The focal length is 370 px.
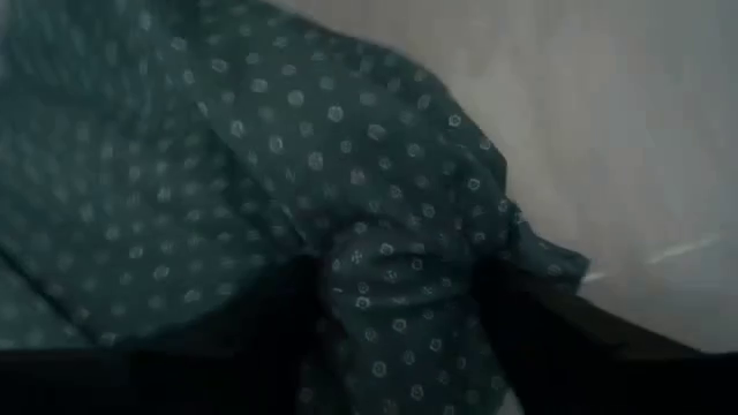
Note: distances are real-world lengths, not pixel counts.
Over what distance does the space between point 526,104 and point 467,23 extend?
3.3 cm

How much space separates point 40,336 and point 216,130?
89 millimetres

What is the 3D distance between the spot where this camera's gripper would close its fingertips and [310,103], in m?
0.06

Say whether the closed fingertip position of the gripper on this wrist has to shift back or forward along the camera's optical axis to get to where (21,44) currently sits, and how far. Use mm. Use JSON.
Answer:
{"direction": "forward", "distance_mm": 28}

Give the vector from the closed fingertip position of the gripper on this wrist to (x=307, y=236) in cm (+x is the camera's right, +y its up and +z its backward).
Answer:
(-2.9, 1.1, -0.2)

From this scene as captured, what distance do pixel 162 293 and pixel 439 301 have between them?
0.284 ft

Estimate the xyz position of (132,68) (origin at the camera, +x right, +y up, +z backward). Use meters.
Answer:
(-0.081, 0.048, -0.125)

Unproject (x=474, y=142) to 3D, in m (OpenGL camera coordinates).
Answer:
(0.030, 0.020, -0.109)

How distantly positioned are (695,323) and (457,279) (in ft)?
0.19

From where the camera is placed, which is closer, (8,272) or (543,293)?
(543,293)

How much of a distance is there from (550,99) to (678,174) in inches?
1.49

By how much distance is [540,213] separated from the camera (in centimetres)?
10.5

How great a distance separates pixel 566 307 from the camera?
0.244ft

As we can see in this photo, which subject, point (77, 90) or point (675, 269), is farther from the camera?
point (77, 90)

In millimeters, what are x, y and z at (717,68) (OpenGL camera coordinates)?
(89, 37, -96)

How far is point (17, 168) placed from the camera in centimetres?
13.3

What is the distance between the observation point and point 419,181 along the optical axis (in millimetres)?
107

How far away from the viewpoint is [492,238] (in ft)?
0.34

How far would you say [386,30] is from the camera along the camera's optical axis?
0.13m

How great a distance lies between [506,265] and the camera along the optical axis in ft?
0.33

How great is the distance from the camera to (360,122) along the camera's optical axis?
0.355 feet

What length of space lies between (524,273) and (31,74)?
0.604 ft

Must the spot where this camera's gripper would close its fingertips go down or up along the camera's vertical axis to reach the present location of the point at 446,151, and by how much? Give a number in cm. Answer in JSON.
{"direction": "up", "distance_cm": 3.6}

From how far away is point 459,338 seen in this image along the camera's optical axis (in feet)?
0.35
